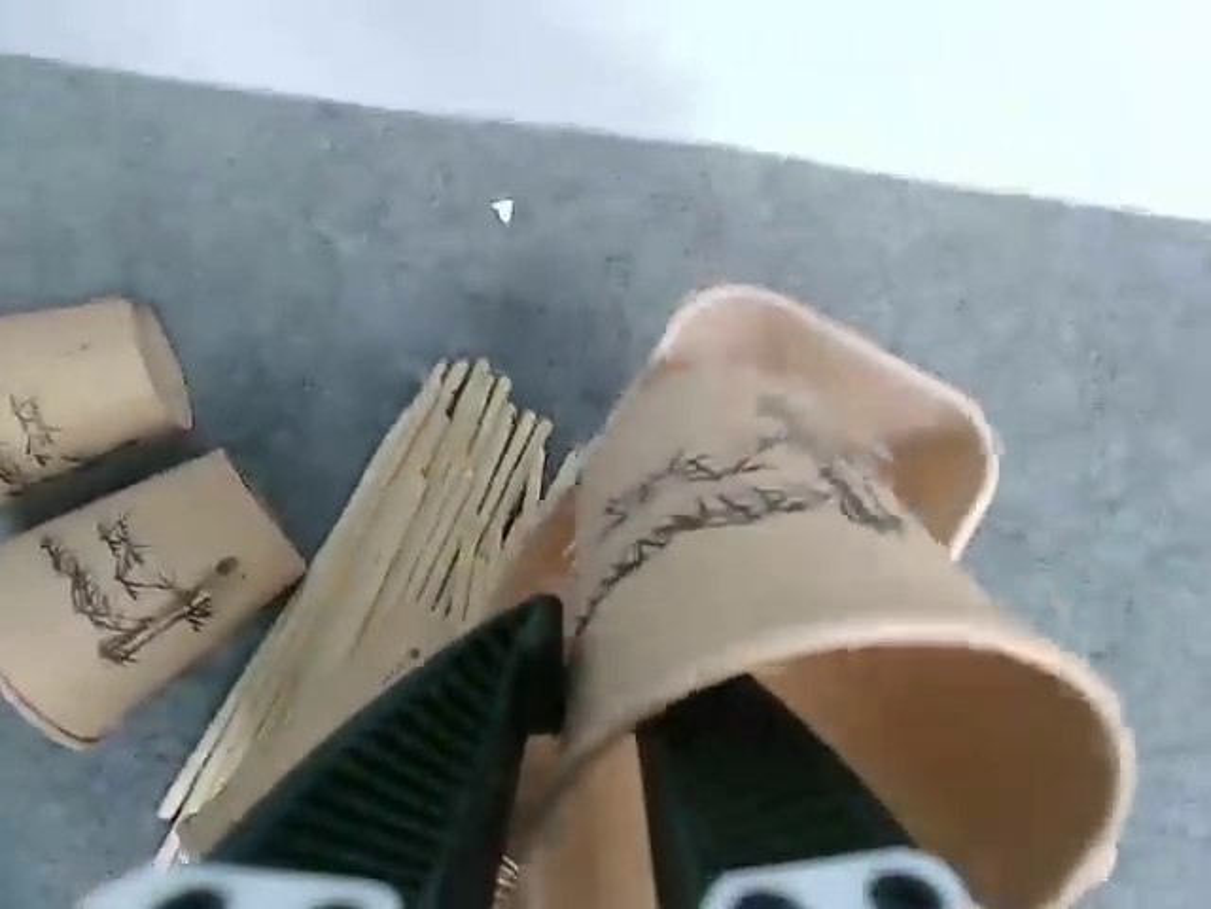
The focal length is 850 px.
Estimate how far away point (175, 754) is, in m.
0.302
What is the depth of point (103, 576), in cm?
26.2
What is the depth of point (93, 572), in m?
0.262
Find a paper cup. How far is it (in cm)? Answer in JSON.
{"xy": [123, 588], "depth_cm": 26.4}
